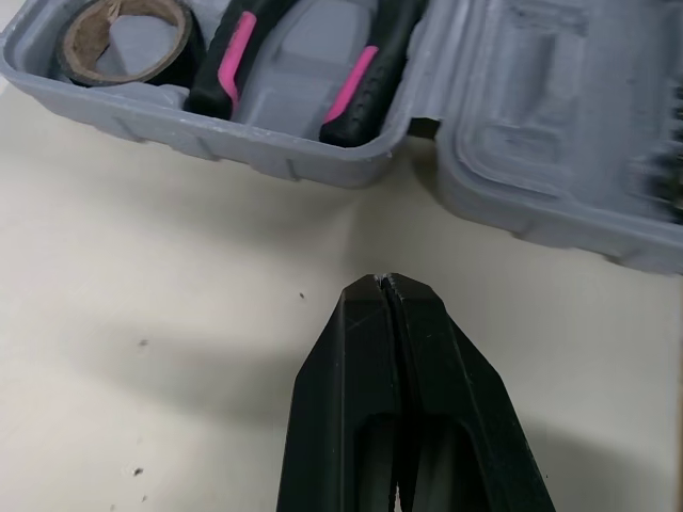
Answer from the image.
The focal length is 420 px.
<question>Find how much deeper the spot at (x=597, y=227) is than the spot at (x=322, y=348) in this image. Answer in centimetres.</question>
<answer>2.1 centimetres</answer>
<question>What's the z-distance of the spot at (x=149, y=384) from the camera, in centimetres?</question>
<answer>10.2 centimetres</answer>
<question>How far away does the spot at (x=201, y=346) sit from the point where this was shot, in centimetres?</question>
<answer>10.5 centimetres</answer>
